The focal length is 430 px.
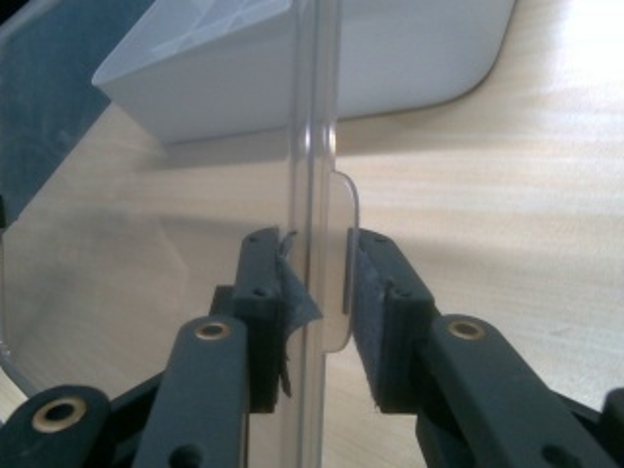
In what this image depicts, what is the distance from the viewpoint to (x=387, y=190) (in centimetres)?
22.1

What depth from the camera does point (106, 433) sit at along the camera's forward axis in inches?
2.17

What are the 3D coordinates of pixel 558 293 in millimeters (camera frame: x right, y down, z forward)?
(85, 21, 154)

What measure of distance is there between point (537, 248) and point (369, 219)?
75 millimetres

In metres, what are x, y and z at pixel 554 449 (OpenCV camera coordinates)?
(0.027, 0.024, 0.050)

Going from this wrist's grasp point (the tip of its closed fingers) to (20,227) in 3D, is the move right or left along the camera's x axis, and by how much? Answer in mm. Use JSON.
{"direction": "left", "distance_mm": 196}

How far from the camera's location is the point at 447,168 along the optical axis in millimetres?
209

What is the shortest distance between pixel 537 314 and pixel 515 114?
0.337ft

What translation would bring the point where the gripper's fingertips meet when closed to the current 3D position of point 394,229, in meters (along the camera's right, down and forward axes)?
(0.040, -0.009, 0.091)

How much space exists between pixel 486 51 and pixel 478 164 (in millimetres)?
62

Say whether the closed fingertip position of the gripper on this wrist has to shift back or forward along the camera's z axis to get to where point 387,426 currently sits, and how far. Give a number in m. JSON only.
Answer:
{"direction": "forward", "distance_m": 0.042}

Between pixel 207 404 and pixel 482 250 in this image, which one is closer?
pixel 207 404

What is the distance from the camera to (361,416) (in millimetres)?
161

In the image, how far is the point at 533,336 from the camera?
0.492 feet

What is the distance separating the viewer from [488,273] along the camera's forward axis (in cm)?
17.0

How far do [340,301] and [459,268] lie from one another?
0.096 m

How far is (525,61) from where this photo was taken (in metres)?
0.224

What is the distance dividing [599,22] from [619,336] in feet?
0.523

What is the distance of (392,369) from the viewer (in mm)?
79

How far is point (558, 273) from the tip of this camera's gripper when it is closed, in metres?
0.099

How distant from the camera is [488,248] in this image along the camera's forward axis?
6.93 inches

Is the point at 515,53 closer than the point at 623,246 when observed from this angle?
No

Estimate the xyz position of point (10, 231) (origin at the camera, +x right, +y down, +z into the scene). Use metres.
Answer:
(-0.211, -0.002, 0.278)

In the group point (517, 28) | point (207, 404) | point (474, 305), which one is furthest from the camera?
point (517, 28)

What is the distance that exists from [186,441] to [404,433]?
12.2cm

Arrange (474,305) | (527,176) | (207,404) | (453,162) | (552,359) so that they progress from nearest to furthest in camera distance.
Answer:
(207,404)
(552,359)
(474,305)
(527,176)
(453,162)

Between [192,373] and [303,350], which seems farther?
[303,350]
